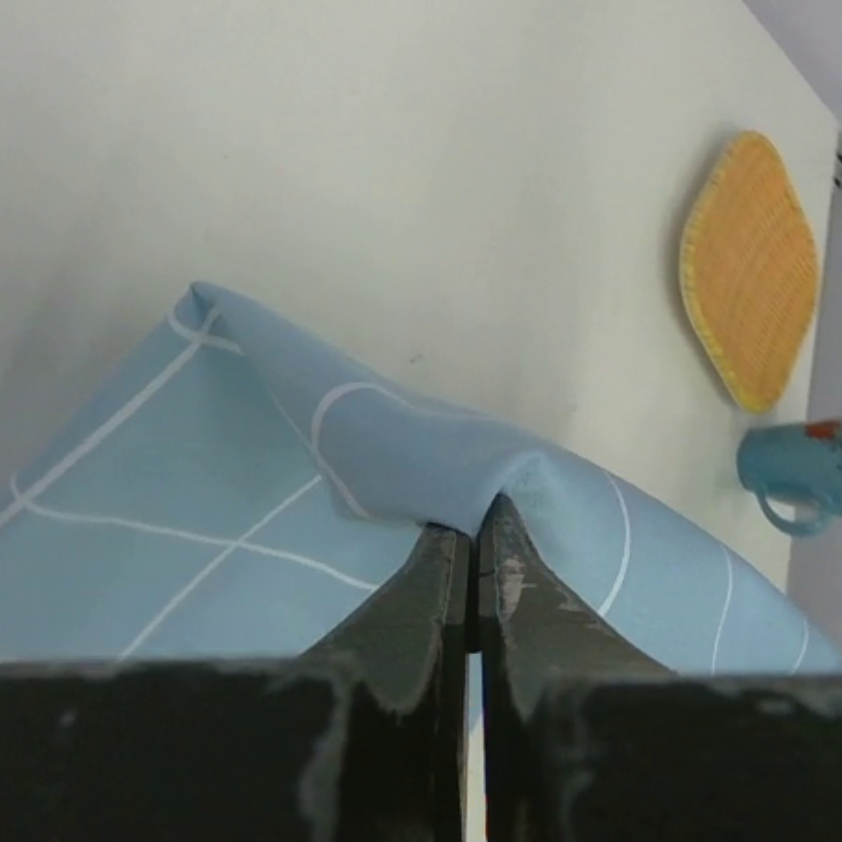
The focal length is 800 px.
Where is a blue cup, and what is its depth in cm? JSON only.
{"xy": [815, 466], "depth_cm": 63.0}
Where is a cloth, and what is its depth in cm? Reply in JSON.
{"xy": [216, 512], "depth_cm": 29.8}
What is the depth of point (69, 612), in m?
0.289
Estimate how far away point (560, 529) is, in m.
0.166
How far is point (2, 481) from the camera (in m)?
0.291
